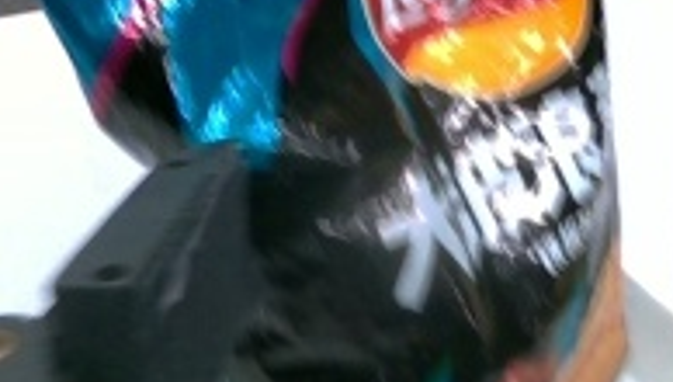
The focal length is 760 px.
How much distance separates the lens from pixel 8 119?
0.316 meters

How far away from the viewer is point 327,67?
121mm

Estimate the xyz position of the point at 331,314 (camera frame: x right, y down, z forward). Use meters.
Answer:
(-0.001, 0.019, 0.121)

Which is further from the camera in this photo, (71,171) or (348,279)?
(71,171)

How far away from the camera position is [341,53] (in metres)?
0.121

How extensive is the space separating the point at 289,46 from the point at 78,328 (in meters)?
0.062

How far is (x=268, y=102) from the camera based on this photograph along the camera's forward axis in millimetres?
120

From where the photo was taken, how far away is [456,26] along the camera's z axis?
13.1 centimetres

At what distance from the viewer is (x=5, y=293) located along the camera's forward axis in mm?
257

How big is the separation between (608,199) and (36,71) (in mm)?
288

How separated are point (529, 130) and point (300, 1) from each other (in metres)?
0.051

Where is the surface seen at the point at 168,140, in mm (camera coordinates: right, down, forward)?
(-26, -8, 122)

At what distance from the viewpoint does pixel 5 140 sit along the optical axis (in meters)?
0.306

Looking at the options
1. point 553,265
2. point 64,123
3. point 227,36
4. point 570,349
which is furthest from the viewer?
point 64,123

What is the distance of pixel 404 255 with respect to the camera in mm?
121

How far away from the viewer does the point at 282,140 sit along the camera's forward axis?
0.397ft

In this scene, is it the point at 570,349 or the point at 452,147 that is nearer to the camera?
the point at 452,147

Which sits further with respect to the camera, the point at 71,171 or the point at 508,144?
the point at 71,171

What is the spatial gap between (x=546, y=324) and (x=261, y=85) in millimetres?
69

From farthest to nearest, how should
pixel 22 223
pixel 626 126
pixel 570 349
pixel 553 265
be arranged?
pixel 626 126 → pixel 22 223 → pixel 570 349 → pixel 553 265

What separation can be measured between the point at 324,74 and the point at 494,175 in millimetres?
35

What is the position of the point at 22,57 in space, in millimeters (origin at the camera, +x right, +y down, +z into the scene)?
(-149, -64, 368)
